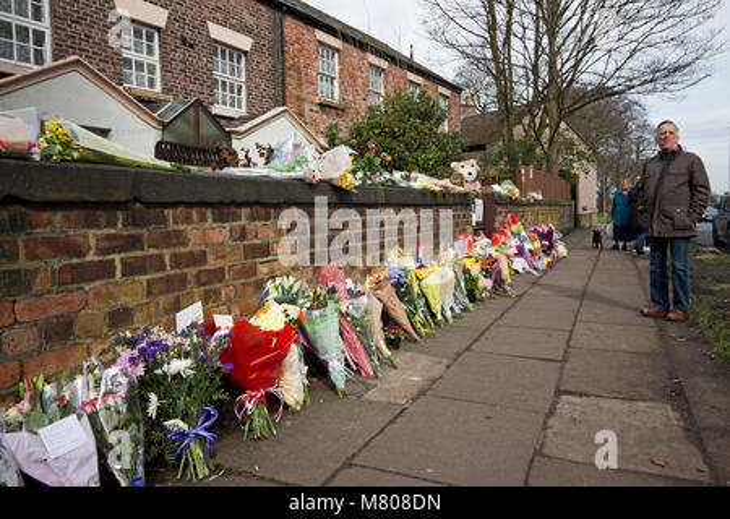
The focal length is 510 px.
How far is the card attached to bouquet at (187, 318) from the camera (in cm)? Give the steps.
Edges: (174, 322), (203, 310)
True size ≈ 17.8 cm
Apparent size = √((203 − 174)² + (322 − 310)²) = 31 px
Distance from the camera = focal length × true size / apparent size = 510 × 17.8 / 31 = 292.8 cm
